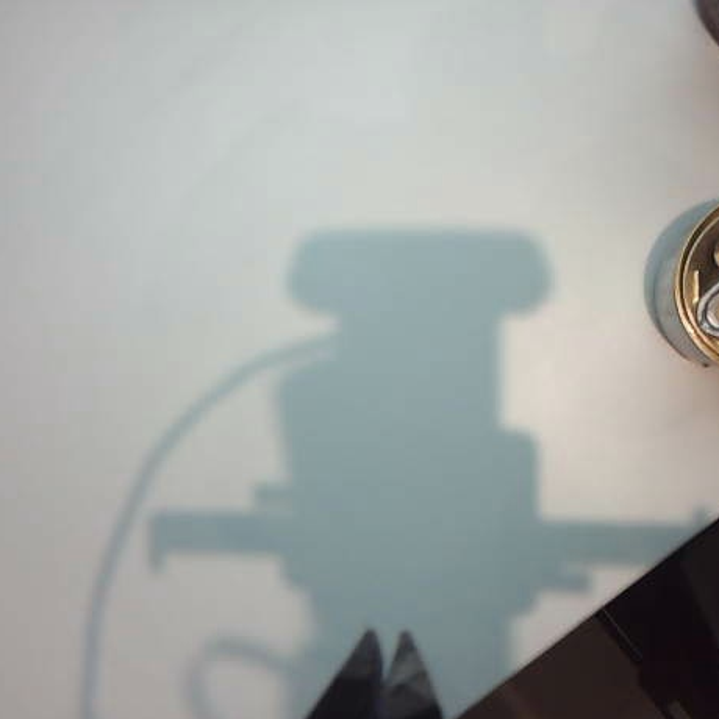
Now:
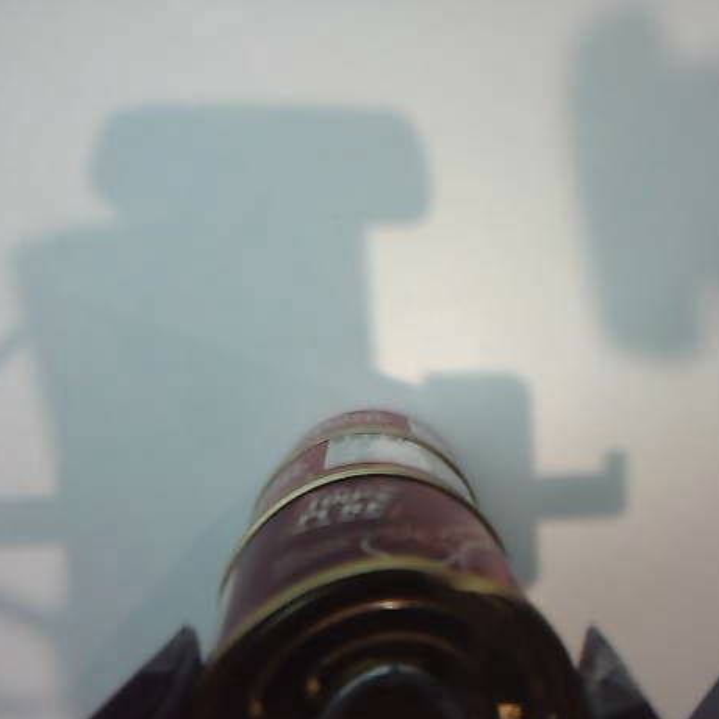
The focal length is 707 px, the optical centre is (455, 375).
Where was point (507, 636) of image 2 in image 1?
moved
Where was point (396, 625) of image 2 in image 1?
moved
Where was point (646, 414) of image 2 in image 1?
out of view
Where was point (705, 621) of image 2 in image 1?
out of view
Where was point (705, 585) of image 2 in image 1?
out of view
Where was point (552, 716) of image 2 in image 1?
on the gripper
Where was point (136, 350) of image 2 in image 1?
out of view
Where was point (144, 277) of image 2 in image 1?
out of view
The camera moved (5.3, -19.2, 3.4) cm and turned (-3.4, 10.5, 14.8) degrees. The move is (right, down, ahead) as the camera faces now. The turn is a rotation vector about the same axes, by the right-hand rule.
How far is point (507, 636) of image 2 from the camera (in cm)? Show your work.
Match in image 1: it moved, so can't triangulate
Depth ≈ 10.0 cm
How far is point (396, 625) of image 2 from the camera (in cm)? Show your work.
Match in image 1: it moved, so can't triangulate
Depth ≈ 9.7 cm
